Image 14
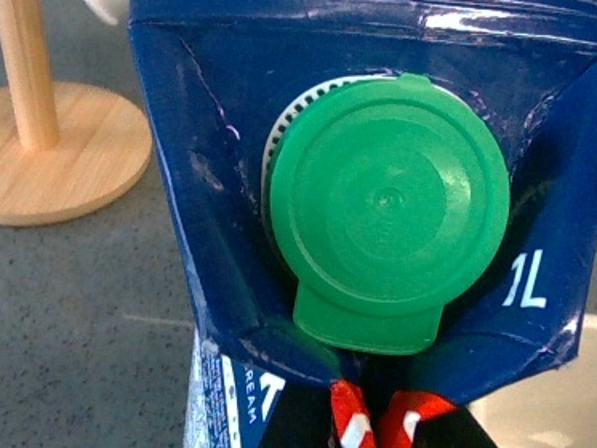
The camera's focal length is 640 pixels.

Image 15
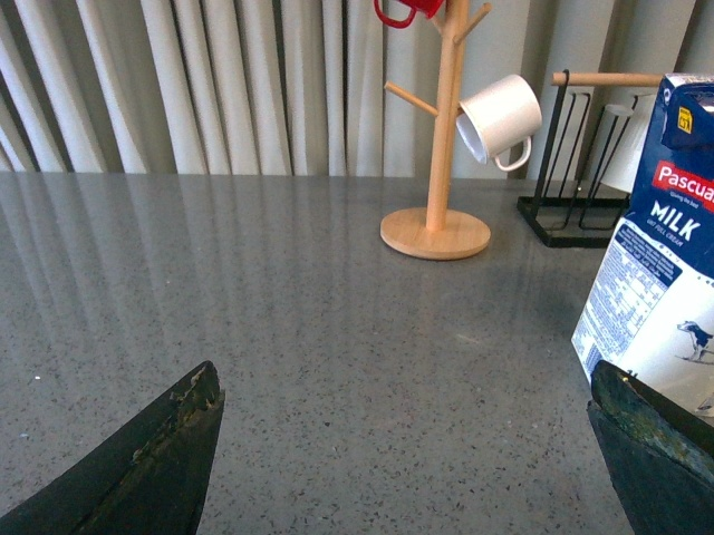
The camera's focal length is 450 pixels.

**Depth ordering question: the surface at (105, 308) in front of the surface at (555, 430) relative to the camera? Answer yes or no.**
No.

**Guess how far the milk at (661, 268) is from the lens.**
0.257 m.

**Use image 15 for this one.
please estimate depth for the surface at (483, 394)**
0.307 m.

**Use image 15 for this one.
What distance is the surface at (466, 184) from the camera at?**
0.716 m.

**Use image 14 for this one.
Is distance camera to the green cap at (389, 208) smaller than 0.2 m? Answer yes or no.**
Yes.

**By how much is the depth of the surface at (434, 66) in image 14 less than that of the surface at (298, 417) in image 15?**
0.203 m.

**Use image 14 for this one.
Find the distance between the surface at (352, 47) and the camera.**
0.082 m.

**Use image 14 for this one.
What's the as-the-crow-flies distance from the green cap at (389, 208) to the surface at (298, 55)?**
0.024 m.

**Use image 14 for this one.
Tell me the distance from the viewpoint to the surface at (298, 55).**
0.082 m.

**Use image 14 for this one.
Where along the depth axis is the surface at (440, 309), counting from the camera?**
0.079 m.

